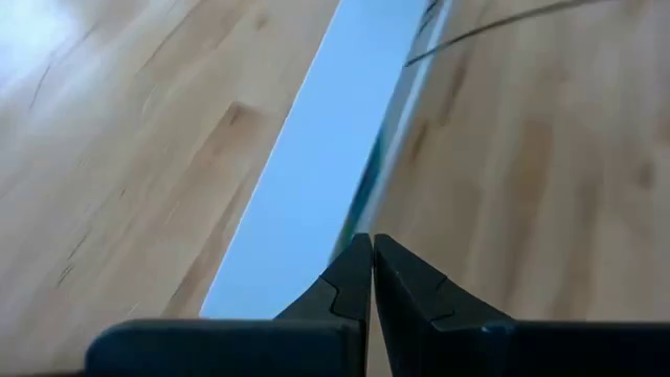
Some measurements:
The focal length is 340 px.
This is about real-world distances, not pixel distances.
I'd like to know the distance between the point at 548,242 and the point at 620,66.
Around 0.227 m
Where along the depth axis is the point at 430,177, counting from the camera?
Around 0.272 m
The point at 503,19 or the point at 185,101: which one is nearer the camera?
The point at 185,101
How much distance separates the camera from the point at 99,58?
Around 0.294 m
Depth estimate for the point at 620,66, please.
Around 0.343 m
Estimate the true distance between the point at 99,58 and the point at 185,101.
Around 0.092 m
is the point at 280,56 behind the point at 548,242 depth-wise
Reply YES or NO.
YES
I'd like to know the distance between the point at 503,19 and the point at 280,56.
Around 0.242 m
